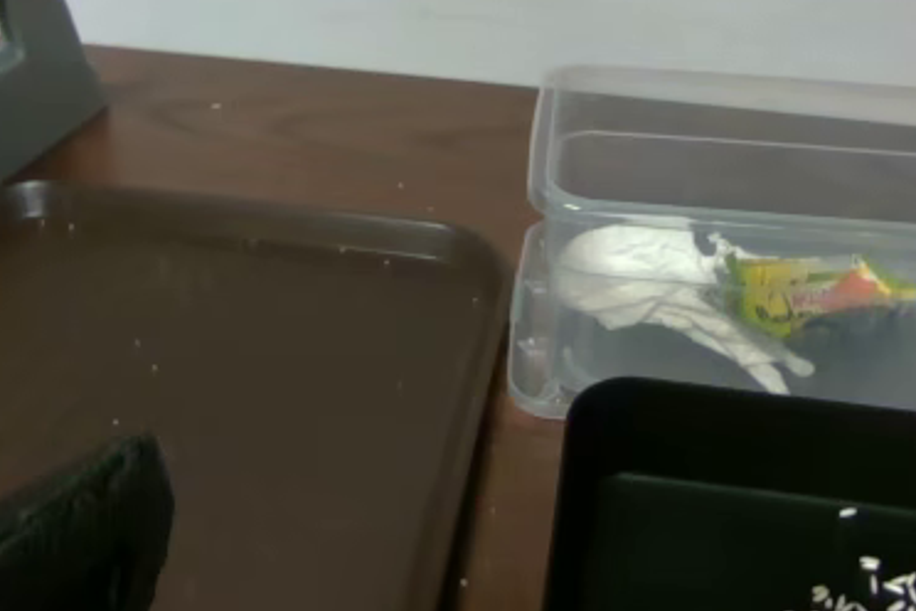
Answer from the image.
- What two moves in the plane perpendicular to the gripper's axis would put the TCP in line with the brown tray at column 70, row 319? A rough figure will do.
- left by 22 cm, down by 12 cm
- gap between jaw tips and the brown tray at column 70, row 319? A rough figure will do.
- 34 cm
